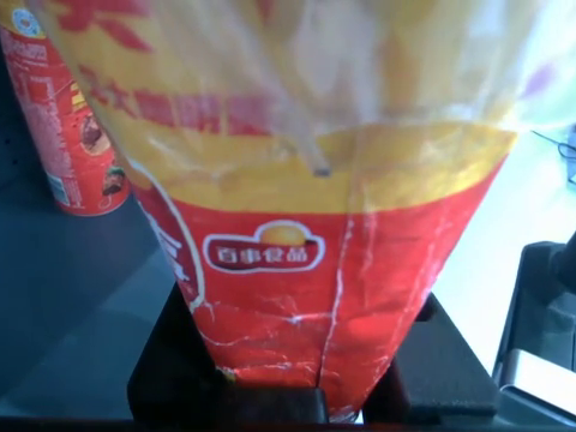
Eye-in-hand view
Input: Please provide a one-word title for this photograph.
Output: Packaging
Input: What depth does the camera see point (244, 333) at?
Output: Estimated at 0.061 m.
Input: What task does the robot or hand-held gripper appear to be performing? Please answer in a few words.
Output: Grasping a snack package
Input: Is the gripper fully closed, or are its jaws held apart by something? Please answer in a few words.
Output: Held apart by an item
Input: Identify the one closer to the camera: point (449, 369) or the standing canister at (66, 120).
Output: Should be point (449, 369).
